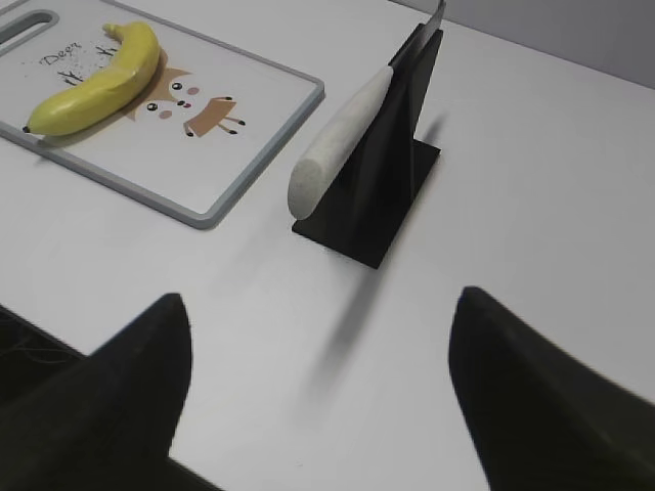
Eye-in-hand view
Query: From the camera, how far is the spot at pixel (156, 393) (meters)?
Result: 0.098 m
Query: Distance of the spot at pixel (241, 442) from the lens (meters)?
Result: 0.309 m
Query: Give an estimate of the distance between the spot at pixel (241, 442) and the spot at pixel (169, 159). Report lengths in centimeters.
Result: 24.7 cm
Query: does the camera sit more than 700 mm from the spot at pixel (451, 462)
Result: no
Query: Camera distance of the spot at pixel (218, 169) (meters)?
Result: 0.438 m
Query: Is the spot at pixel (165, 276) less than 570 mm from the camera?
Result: yes
